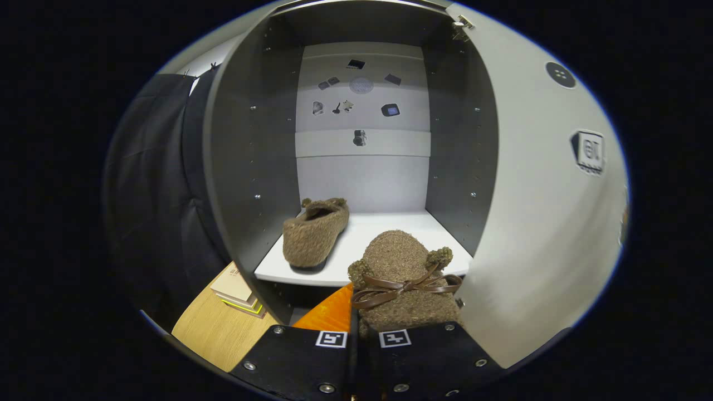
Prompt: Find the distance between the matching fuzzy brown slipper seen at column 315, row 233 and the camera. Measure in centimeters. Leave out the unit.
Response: 22.4

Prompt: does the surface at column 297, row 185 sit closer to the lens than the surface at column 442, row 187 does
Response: No

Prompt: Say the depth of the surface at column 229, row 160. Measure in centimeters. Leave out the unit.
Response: 18.2

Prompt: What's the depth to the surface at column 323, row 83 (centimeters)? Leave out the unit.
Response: 36.2

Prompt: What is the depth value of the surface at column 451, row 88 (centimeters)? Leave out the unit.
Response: 25.1

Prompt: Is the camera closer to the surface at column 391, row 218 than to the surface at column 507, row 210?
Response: No

